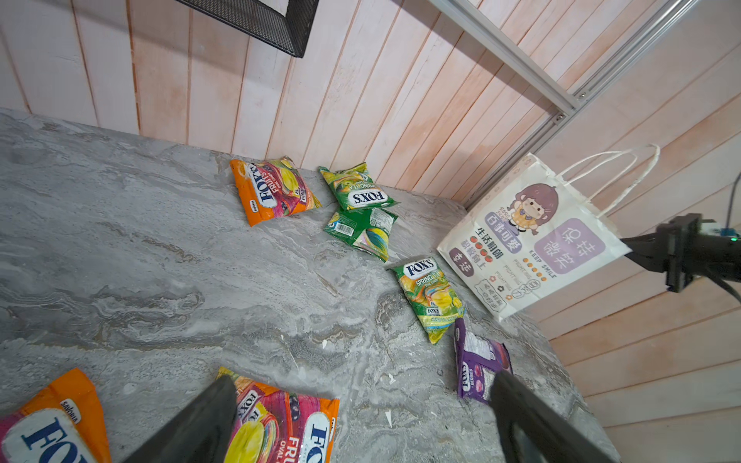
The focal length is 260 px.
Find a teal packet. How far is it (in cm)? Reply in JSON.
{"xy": [361, 227], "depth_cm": 52.6}
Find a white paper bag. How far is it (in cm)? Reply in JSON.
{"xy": [533, 238], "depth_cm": 50.4}
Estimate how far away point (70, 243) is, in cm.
30.5
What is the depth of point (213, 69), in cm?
40.4
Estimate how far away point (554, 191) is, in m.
0.462
